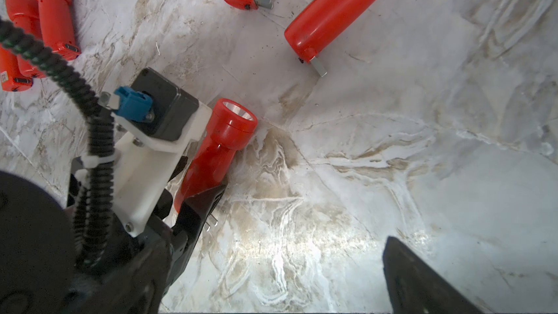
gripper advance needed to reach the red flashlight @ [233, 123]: 11.4 cm
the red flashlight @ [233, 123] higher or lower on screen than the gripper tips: higher
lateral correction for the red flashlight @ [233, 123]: left
